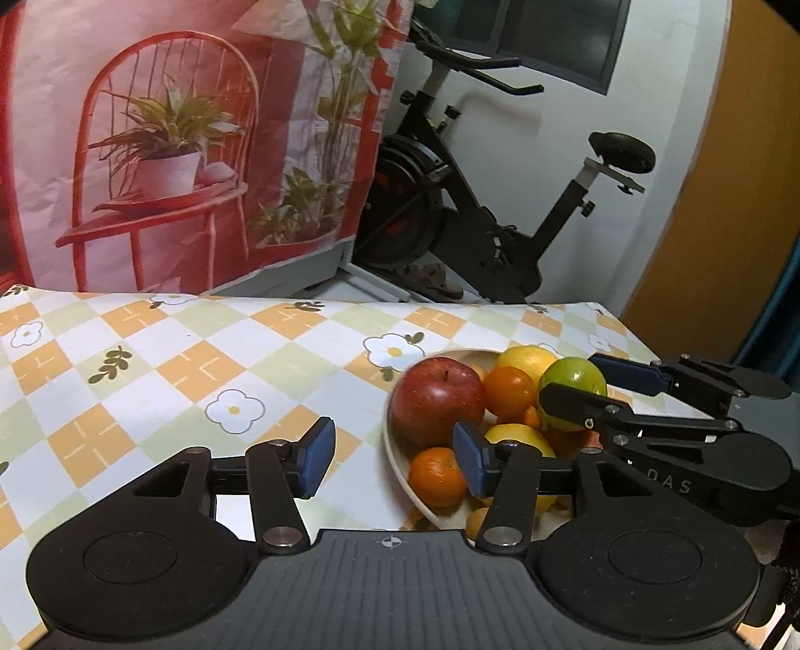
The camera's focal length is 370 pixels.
further back: the bowl or the exercise bike:
the exercise bike
width of the red apple located at (440, 391):
5.8 centimeters
